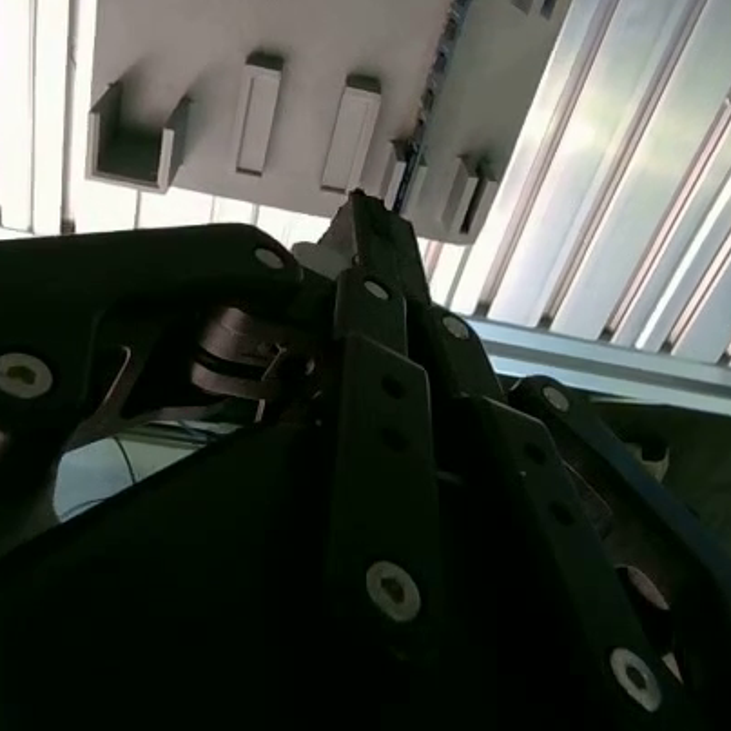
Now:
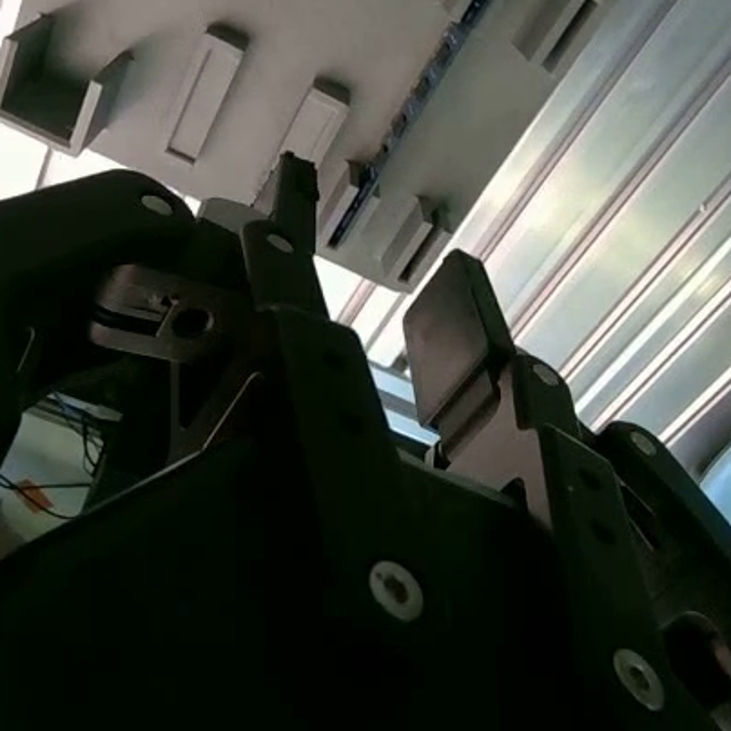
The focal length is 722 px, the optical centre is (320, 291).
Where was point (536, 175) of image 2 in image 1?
[564, 107]
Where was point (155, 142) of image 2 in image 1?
[225, 166]
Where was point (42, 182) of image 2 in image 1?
[139, 220]
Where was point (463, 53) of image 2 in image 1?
[467, 23]
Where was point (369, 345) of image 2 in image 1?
[448, 300]
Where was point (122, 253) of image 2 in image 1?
moved
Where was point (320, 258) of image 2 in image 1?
hidden
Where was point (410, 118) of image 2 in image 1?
[436, 91]
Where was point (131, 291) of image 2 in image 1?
moved
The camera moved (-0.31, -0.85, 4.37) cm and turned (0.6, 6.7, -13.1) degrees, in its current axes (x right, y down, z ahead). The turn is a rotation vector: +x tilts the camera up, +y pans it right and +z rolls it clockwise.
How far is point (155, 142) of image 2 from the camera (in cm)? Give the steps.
Same point in image 1: (225, 166)
Lens distortion: small
Corrected for the turn = (225, 166) rotated by (-0.6, -6.7, 13.1) degrees = (169, 143)
Disparity in x = 169 − 155 = 14 px
Pixels from centre = 169 − 320 = -151 px
Depth = (focal length × move right − pixels from centre × move ahead) ÷ disparity = (722 × (-0.31) − (-151) × 4.37) ÷ 14 = (-223.82 − (-659.87)) ÷ 14 = 436.05 ÷ 14 = 31.1 cm
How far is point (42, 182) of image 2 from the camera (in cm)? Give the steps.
Same point in image 1: (139, 220)
Lens distortion: small
Corrected for the turn = (139, 220) rotated by (-0.6, -6.7, 13.1) degrees = (68, 175)
Disparity in x = 68 − 42 = 26 px
Pixels from centre = 68 − 320 = -252 px
Depth = (focal length × move right − pixels from centre × move ahead) ÷ disparity = (722 × (-0.31) − (-252) × 4.37) ÷ 26 = (-223.82 − (-1101.24)) ÷ 26 = 877.42 ÷ 26 = 33.7 cm
